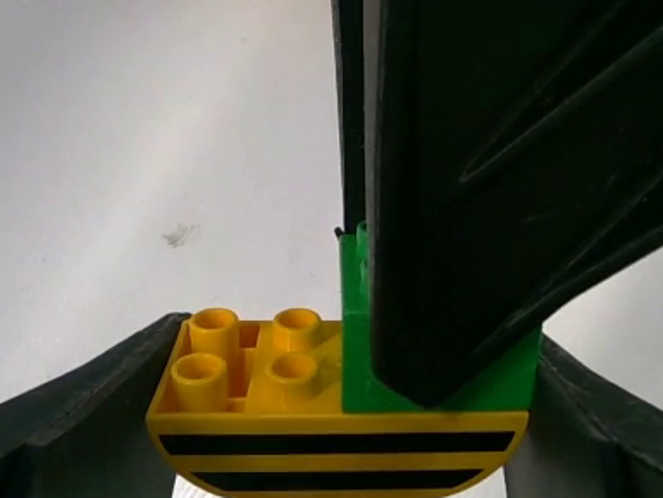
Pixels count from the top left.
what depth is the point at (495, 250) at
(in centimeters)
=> Roughly 8.6 cm.
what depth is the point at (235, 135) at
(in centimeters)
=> Roughly 43.5 cm.
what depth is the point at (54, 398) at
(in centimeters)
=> Roughly 9.8 cm.
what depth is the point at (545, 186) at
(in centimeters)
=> Roughly 8.1 cm.
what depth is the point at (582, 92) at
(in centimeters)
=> Roughly 7.3 cm.
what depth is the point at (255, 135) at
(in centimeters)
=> Roughly 43.2 cm.
